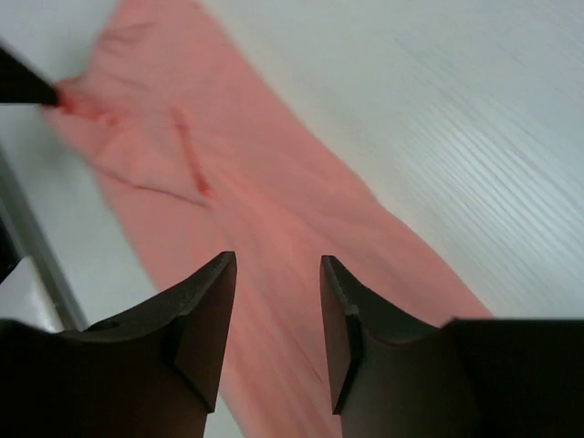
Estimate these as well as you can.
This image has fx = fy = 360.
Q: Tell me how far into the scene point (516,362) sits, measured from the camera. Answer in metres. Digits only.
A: 0.031
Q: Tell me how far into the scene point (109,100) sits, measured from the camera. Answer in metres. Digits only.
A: 0.360
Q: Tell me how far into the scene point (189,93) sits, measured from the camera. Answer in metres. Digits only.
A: 0.335
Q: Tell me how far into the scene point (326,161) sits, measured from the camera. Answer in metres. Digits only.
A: 0.286
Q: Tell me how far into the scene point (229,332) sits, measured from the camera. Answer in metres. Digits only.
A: 0.301
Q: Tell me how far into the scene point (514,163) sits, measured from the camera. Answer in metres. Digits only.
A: 0.234
